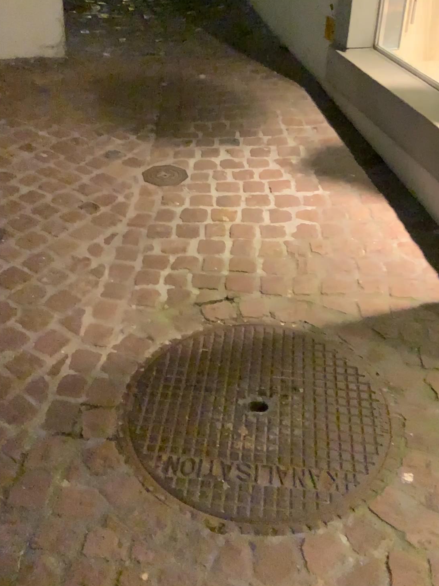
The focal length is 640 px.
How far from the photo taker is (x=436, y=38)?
322cm

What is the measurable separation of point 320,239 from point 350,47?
51.5 inches

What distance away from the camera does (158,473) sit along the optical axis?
1541mm

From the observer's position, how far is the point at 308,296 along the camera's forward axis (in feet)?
6.85

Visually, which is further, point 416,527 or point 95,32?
point 95,32

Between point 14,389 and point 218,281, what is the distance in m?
0.76

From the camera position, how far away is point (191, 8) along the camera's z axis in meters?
4.91

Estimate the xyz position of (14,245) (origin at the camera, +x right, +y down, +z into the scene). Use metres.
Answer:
(-0.73, -0.17, 2.24)

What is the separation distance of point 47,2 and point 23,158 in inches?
54.4

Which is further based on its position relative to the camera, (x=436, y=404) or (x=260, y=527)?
(x=436, y=404)

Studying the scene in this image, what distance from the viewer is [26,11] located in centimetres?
354

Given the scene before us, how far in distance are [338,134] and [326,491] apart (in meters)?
2.00

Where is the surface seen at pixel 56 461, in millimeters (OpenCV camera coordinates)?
(-398, 409, 1559)

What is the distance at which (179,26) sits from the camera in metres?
4.56

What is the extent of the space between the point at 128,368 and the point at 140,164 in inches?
48.9

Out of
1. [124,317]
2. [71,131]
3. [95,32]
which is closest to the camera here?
[124,317]

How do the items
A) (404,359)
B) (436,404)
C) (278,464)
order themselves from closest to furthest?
1. (278,464)
2. (436,404)
3. (404,359)

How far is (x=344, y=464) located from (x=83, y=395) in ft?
2.32

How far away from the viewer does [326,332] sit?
1952 mm

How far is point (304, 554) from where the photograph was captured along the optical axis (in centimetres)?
137

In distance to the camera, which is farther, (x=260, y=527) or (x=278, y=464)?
(x=278, y=464)

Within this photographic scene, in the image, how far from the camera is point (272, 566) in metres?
1.35

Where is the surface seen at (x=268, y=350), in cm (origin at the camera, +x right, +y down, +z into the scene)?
(15, 17, 189)
